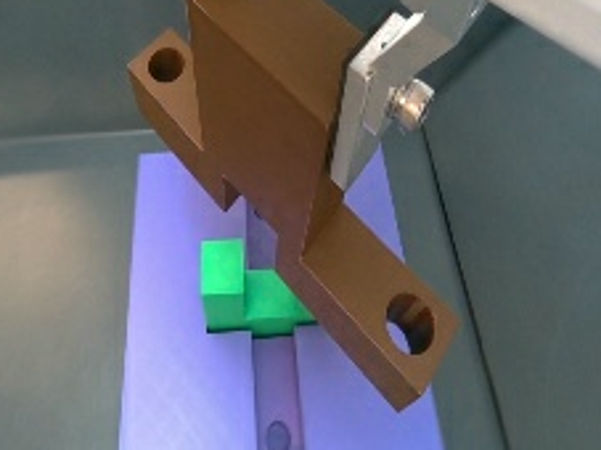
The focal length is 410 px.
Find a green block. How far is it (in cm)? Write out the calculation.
Pixel: (223, 263)
Opposite edges: (202, 285), (242, 285)
Apparent size = 242 - 202 = 40 px
Physical size ≈ 2.7 cm
Depth = focal length · physical size / apparent size = 410 · 2.7 / 40 = 27.7 cm
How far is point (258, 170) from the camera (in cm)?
16.3
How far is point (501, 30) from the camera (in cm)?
41.6
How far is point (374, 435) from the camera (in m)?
0.295
